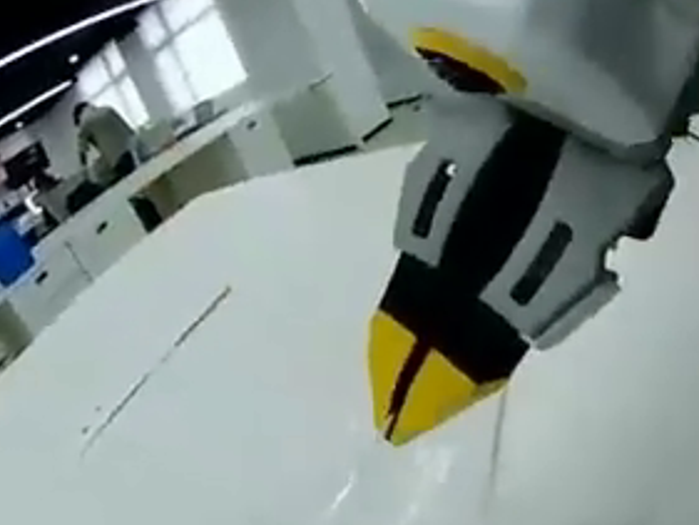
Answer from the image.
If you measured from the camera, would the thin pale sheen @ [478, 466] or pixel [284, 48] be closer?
the thin pale sheen @ [478, 466]
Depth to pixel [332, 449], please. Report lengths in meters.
around 0.354 meters
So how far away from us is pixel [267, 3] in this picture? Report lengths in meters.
around 3.992 meters
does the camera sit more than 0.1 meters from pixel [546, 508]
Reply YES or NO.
YES
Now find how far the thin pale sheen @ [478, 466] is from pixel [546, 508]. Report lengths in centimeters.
around 5.4 centimeters
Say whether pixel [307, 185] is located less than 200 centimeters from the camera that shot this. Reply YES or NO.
YES
